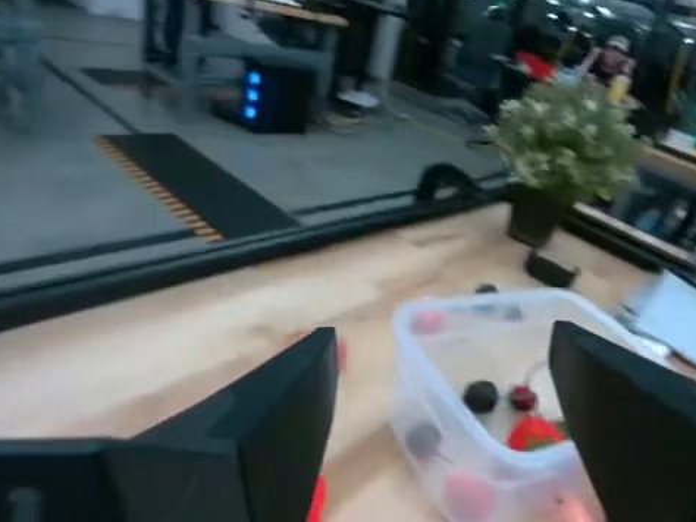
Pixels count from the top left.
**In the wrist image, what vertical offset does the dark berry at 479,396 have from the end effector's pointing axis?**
14.9 centimeters down

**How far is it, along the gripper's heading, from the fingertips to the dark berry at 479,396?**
18.7 centimeters

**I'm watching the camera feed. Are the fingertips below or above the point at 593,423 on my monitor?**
Above

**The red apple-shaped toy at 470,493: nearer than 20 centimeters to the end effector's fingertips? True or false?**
True

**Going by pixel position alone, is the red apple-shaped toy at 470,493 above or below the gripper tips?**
Below

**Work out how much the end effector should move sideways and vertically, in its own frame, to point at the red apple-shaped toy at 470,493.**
2.6 centimeters right, 13.6 centimeters down

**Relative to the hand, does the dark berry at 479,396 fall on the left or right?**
Right

